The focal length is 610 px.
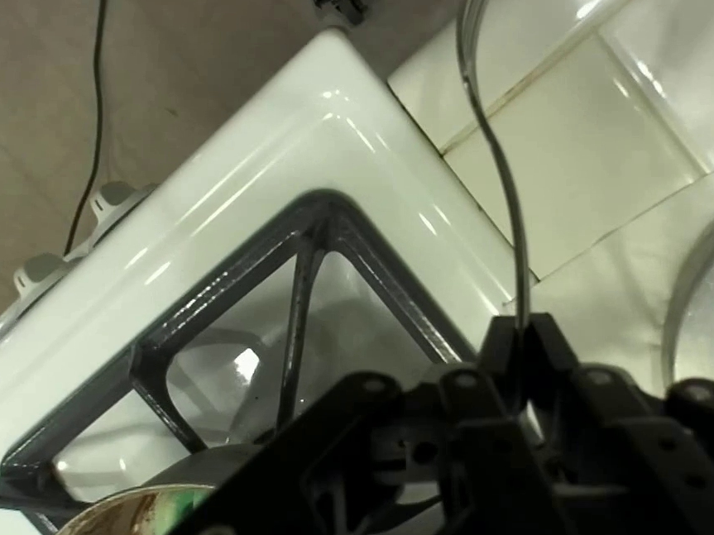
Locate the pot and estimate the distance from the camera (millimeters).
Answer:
(97, 528), 287 millimeters

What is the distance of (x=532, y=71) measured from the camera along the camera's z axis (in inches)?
9.98

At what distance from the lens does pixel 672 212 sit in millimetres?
248

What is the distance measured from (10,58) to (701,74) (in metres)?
1.531

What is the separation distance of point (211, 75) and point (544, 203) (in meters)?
1.195

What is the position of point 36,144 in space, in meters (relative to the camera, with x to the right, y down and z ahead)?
(-0.718, -0.278, 1.450)

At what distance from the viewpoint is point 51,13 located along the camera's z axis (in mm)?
1376

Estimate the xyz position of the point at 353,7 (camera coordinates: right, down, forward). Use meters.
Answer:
(-0.004, -0.503, 1.193)

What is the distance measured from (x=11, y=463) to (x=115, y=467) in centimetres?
5.5

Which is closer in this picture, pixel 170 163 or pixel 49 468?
pixel 49 468

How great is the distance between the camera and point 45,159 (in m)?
1.453

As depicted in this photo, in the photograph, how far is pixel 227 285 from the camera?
308 mm

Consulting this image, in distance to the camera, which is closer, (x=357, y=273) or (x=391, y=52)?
(x=357, y=273)

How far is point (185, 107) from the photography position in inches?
53.43

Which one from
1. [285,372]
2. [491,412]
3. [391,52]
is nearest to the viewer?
[491,412]

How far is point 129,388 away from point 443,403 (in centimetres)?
25.4

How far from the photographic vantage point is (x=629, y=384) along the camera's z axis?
0.388 ft

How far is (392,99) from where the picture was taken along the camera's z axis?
27.1 cm
